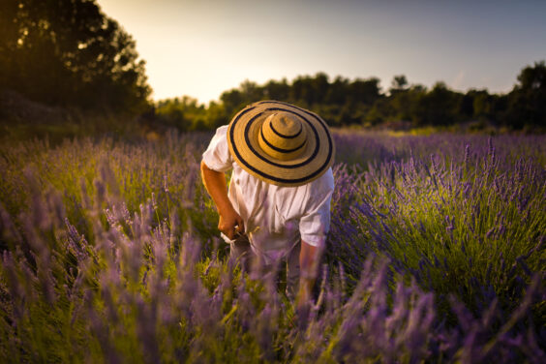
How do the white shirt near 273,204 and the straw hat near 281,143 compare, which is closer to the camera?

the straw hat

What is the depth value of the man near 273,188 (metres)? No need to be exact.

1.4 metres

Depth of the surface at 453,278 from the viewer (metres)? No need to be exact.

1.3 metres

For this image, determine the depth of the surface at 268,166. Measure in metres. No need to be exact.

1.3 metres

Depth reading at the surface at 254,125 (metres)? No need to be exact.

1.4 metres

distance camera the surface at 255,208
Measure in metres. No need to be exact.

1.5 metres

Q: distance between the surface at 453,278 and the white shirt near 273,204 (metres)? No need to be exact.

0.8 metres

